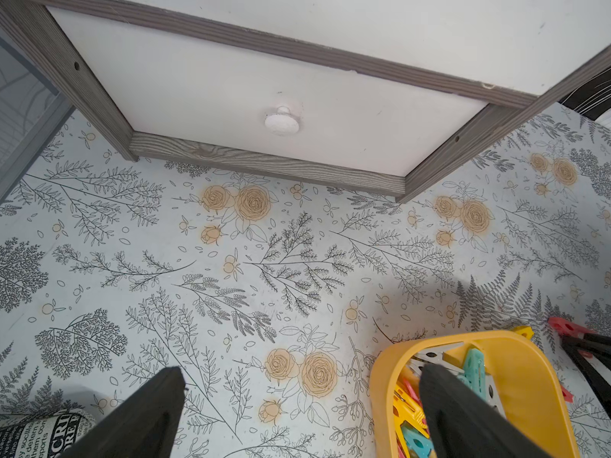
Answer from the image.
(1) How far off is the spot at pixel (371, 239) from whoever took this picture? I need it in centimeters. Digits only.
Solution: 30.3
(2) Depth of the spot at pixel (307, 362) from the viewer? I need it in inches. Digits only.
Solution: 10.2
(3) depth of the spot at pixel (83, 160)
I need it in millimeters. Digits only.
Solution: 264
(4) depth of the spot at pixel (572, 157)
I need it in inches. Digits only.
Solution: 15.2
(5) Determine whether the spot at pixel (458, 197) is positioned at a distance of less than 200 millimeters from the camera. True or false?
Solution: False.
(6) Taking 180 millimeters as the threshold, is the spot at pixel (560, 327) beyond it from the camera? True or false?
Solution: True.
